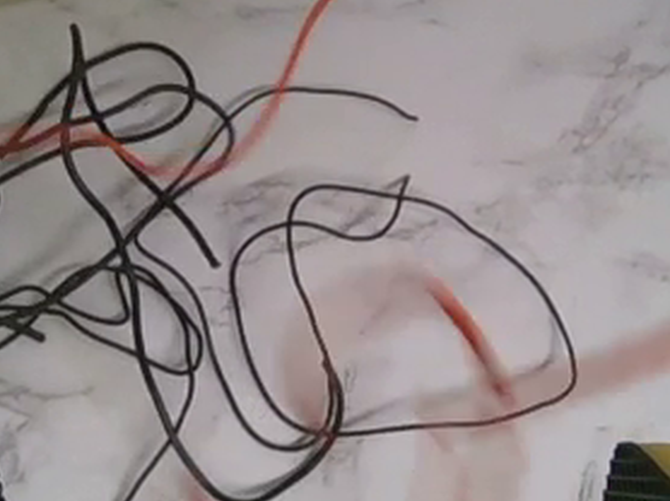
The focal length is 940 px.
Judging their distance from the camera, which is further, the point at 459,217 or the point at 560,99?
the point at 560,99

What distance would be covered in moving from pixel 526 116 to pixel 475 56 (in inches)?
1.35

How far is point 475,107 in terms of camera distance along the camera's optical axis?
401 mm

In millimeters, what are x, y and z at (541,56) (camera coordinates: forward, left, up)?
(425, -93, 88)

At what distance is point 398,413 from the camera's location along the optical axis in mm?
342

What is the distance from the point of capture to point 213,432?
314mm

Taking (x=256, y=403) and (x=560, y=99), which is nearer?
(x=256, y=403)

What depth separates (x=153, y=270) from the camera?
0.32 meters

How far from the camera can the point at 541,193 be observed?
1.310 feet

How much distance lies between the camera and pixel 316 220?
35.5 cm

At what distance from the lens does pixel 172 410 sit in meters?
0.31

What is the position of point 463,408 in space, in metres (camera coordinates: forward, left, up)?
(0.353, -0.047, -0.058)

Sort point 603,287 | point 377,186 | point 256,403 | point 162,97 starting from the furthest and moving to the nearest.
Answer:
point 603,287 > point 377,186 > point 162,97 > point 256,403

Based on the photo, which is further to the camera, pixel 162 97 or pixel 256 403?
pixel 162 97

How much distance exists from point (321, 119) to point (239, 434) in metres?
0.13

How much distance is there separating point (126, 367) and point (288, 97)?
12.4 centimetres

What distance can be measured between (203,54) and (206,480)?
15.9cm

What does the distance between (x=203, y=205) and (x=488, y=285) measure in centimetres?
11.7

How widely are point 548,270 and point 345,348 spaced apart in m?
0.10

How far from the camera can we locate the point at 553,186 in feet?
1.32

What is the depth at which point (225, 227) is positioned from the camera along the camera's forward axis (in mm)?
339

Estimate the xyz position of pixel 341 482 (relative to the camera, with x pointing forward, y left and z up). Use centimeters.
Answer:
(32.6, -0.2, -7.9)

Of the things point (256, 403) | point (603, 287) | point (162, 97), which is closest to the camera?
point (256, 403)
